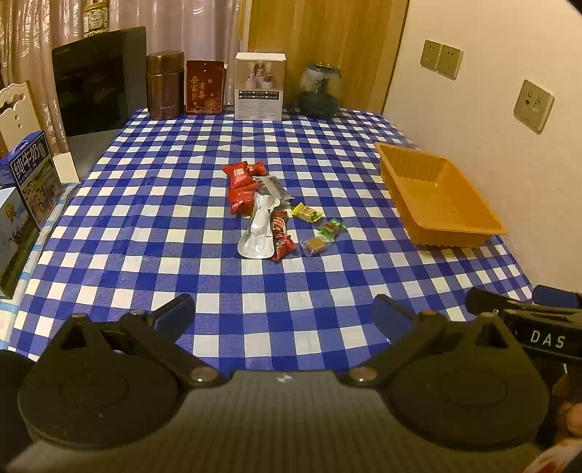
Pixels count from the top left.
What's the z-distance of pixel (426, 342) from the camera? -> 7 centimeters.
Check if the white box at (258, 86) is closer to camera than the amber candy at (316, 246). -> No.
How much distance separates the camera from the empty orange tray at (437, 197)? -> 54 centimeters.
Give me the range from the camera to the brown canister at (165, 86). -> 62 centimeters.
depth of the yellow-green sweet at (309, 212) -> 43 centimeters.
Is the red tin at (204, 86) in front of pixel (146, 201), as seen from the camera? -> No.
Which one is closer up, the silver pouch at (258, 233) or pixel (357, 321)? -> Pixel (357, 321).
